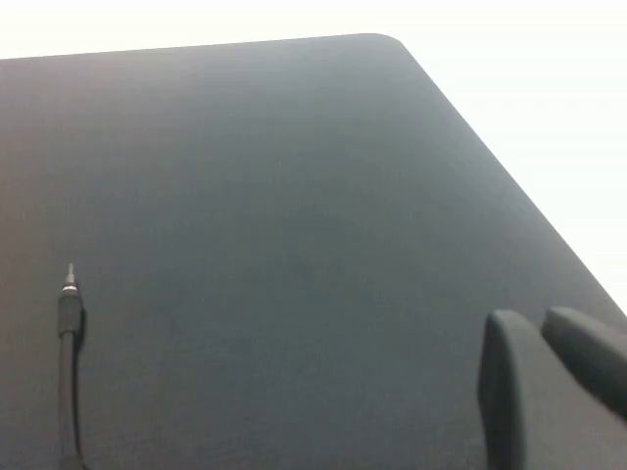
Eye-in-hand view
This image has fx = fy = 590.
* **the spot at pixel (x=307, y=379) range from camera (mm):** 293
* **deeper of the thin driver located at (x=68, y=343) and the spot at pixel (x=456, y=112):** spot at pixel (x=456, y=112)
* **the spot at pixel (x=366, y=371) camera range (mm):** 299
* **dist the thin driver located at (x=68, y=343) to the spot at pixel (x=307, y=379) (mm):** 122
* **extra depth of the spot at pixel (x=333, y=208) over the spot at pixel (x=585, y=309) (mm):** 61
